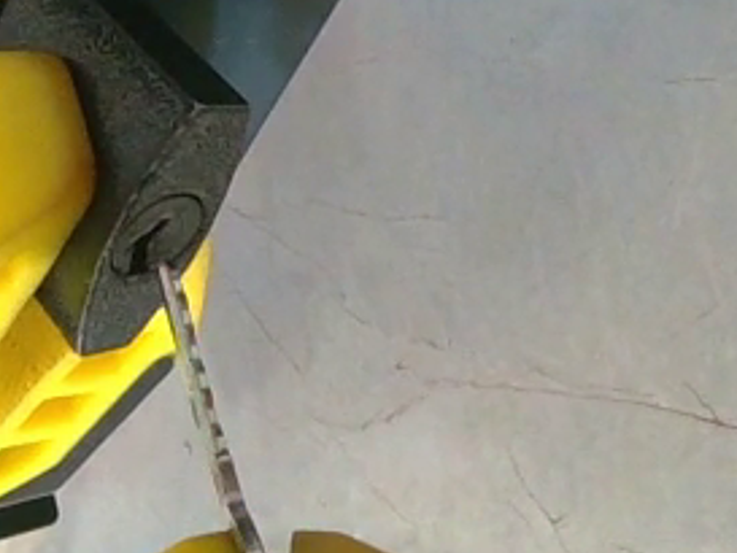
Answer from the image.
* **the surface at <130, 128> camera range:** 9.6 cm
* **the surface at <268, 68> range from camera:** 12.1 cm
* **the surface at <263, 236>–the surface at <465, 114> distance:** 7.9 cm
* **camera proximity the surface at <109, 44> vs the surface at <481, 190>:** the surface at <109, 44>
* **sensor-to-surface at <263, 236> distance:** 27.6 cm
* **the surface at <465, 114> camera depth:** 21.6 cm
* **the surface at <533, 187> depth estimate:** 20.1 cm
